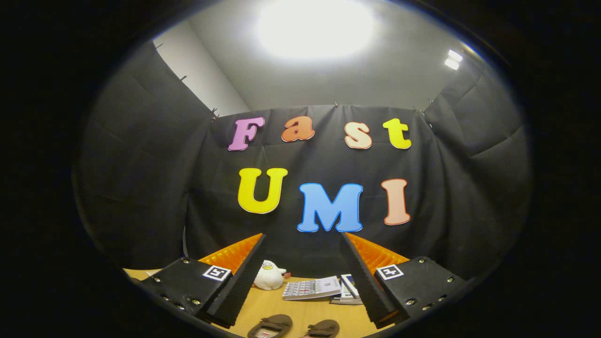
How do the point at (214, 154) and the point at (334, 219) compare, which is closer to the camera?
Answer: the point at (334, 219)
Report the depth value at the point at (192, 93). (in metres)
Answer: 0.884m
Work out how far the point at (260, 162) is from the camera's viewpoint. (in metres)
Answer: 0.965m
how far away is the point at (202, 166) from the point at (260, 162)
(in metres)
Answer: 0.524m
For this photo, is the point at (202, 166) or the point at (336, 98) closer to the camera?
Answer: the point at (202, 166)
